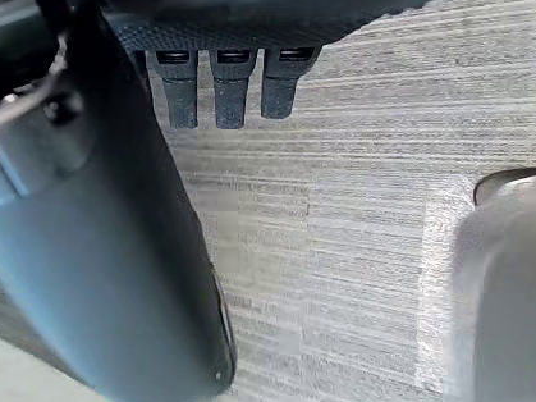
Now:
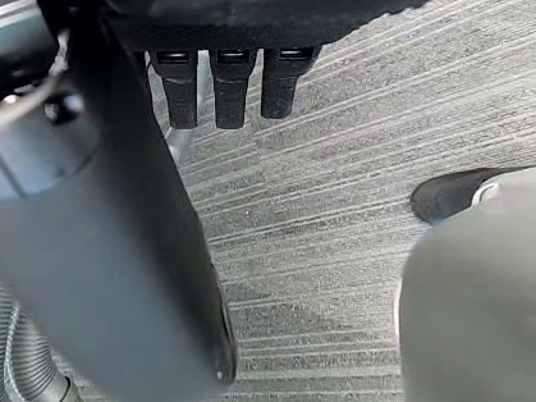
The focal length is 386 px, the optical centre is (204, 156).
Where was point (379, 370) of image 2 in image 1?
hidden
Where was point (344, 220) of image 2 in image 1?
[236, 187]
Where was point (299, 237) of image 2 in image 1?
[201, 189]
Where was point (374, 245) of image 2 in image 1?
[250, 213]
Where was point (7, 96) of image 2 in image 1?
on the gripper
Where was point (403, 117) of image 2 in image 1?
[307, 117]
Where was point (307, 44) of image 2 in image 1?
on the gripper
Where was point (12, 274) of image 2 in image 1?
on the gripper
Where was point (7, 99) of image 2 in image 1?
on the gripper
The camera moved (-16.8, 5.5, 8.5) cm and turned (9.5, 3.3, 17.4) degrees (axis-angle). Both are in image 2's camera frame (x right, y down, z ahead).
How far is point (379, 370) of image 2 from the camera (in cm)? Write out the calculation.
In image 1: hidden, so can't triangulate
Depth by eye ≈ 57.8 cm
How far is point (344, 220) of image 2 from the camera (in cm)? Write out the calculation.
In image 1: (236, 187)
Lens distortion: small
Corrected for the turn = (236, 187) rotated by (-9.5, -3.3, -17.4) degrees = (232, 244)
Parallax in x = 232 − 344 = -112 px
Pixels from centre = 232 − 204 = 28 px
Depth = (focal length × move right − pixels from centre × move ahead) ÷ parallax = (386 × (-16.8) − 28 × 8.5) ÷ (-112) = (-6484.8 − 238) ÷ (-112) = -6722.8 ÷ (-112) = 60.0 cm
